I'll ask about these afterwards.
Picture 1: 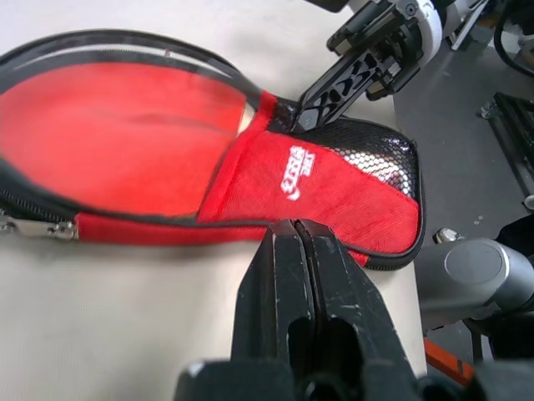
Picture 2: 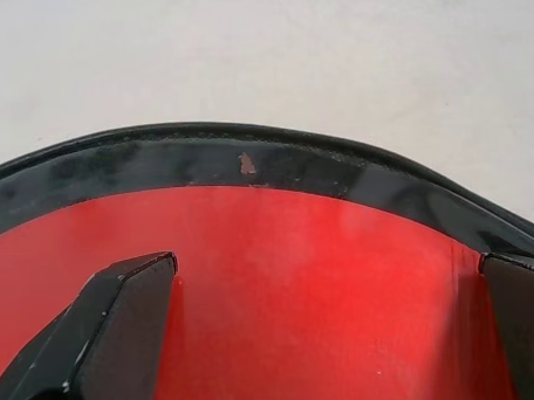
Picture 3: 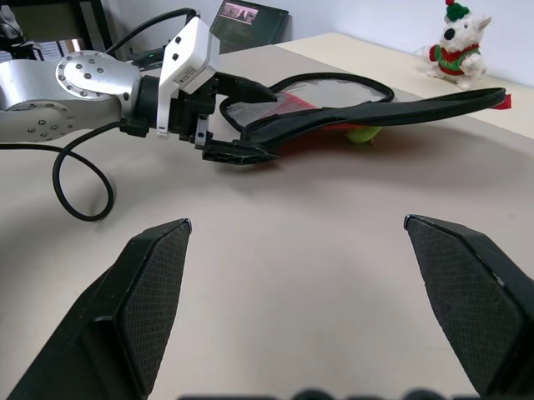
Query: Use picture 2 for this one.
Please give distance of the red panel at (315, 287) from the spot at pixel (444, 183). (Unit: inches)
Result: 1.6in
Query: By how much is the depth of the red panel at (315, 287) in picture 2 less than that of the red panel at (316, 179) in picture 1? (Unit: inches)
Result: 3.2in
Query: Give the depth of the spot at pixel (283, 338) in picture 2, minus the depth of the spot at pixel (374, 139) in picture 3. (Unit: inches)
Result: -12.0in
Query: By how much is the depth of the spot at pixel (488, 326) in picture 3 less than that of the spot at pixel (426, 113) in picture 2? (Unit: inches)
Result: 4.1in
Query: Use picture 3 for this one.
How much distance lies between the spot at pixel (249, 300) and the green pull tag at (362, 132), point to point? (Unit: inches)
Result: 9.5in
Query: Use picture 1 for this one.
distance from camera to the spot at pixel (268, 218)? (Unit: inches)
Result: 6.6in
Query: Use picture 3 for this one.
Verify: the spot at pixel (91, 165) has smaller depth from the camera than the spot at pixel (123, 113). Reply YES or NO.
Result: NO
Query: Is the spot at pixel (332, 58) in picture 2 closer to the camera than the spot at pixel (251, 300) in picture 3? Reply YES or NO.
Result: YES
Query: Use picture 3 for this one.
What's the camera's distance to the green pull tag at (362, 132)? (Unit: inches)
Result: 14.8in
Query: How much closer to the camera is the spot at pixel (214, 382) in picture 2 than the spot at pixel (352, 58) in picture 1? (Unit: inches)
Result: 4.5in
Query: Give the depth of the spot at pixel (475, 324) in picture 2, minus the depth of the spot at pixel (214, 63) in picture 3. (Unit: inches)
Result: -6.6in
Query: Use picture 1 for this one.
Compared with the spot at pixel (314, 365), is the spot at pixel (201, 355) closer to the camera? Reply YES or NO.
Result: NO
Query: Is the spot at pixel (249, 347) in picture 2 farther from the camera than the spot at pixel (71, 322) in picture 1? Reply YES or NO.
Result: NO
